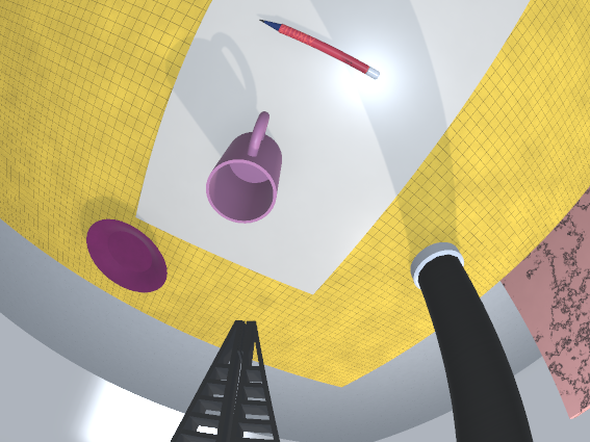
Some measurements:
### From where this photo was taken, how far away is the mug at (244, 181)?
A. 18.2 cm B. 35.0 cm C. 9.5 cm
B.

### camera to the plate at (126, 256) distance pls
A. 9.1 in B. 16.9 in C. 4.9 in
B.

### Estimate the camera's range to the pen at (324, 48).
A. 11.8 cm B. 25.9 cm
B.

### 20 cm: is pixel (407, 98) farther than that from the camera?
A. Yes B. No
A.

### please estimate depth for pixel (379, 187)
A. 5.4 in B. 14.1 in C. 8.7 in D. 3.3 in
B.

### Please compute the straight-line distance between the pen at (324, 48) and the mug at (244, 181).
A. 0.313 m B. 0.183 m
B.

